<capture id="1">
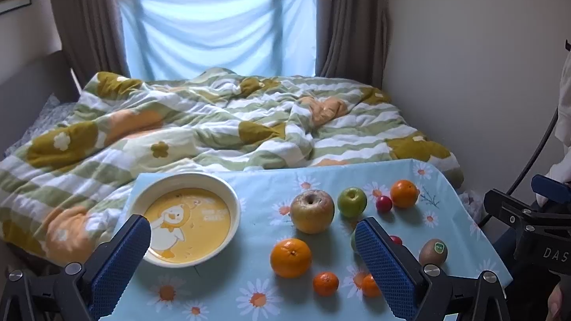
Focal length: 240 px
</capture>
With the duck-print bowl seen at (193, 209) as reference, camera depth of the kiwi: closer.
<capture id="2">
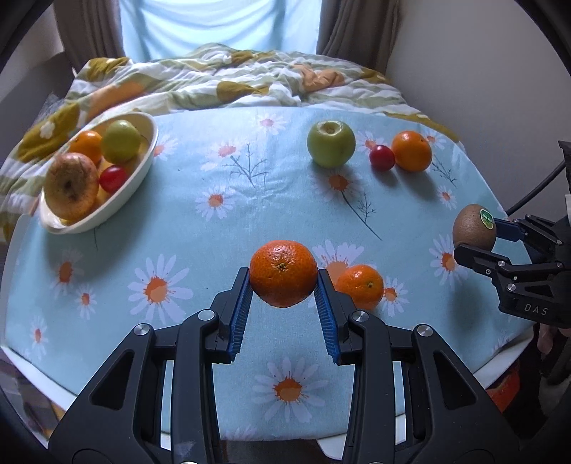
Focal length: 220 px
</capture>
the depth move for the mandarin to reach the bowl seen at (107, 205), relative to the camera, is farther
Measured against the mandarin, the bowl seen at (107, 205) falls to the left in the image.
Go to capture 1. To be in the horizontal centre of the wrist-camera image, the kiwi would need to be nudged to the left.
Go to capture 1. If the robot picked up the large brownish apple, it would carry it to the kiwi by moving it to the right in the frame.
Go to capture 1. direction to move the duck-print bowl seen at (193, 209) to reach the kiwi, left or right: right
